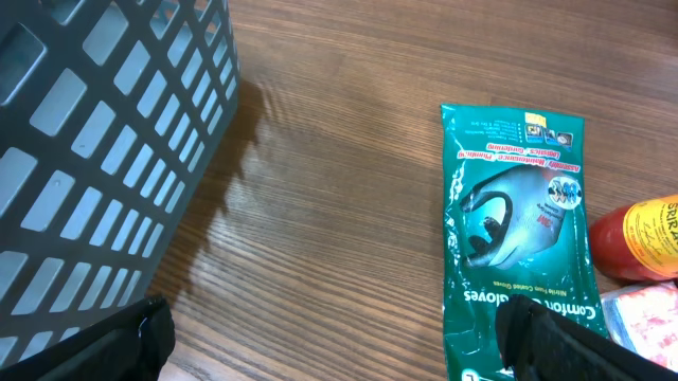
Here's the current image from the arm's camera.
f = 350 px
**Question:** Which thirds line could the red bottle at pixel (634, 233) reach without crossing the centre of the frame: left or right?
**Answer:** right

**Question:** Gust hitting the red bottle at pixel (634, 233) on its outward-facing side: would it move left or right in the photo?
**Answer:** left

